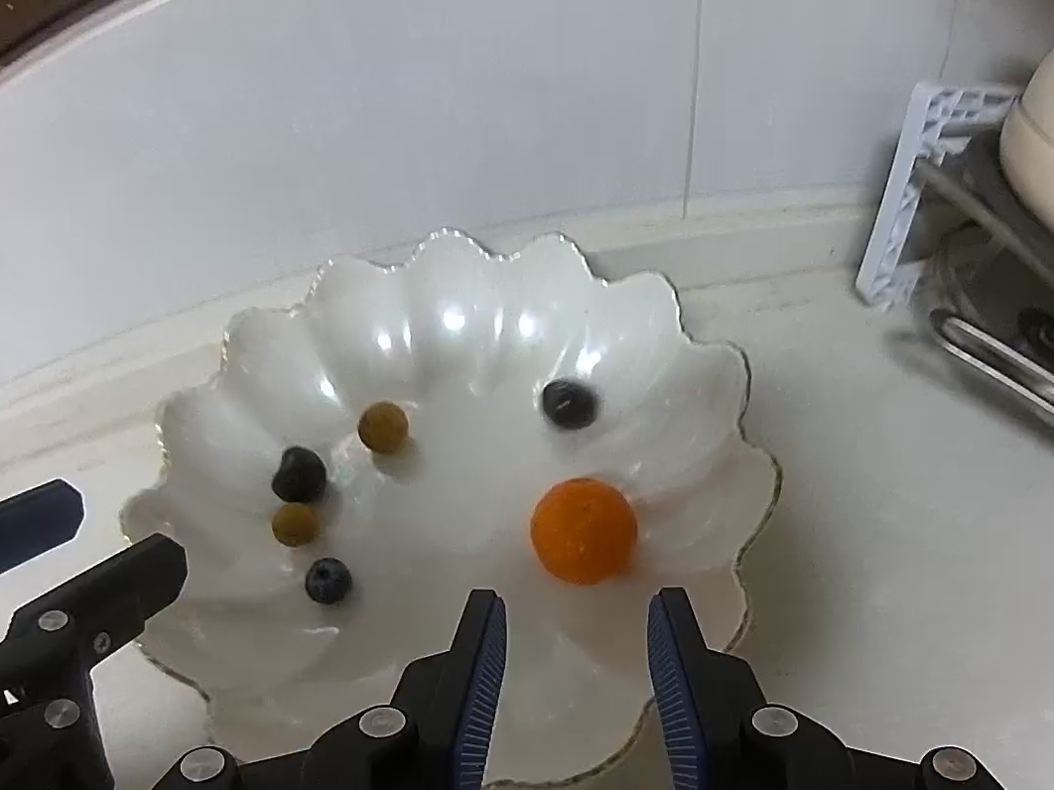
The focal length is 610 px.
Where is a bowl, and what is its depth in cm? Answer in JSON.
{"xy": [460, 335], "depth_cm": 33.3}
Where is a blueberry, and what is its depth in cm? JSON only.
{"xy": [328, 582], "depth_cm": 25.5}
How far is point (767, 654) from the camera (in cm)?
25.2
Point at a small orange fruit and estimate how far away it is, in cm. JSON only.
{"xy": [581, 528], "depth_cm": 24.9}
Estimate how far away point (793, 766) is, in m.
0.067
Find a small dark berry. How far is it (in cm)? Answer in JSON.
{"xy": [570, 402], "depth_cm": 30.3}
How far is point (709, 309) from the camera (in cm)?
38.7
